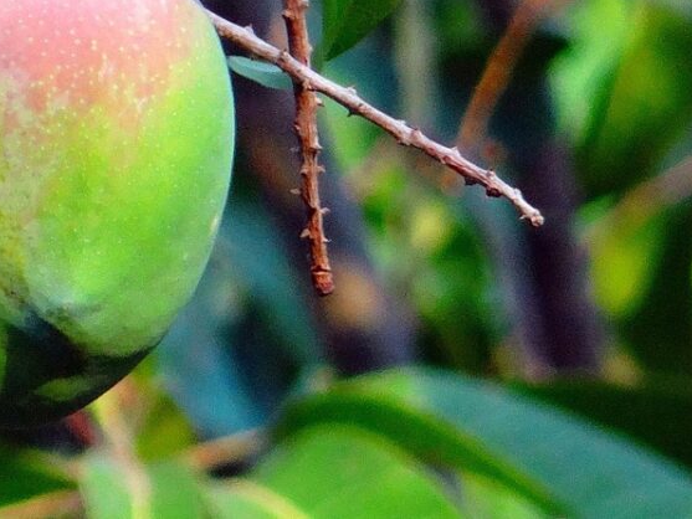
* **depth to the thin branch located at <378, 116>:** 59.1 cm
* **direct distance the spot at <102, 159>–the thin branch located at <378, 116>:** 6.9 cm
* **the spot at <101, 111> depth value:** 57.0 cm
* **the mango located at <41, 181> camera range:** 56.0 cm
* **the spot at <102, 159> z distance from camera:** 56.5 cm
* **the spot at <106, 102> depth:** 57.1 cm
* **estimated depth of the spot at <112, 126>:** 56.9 cm
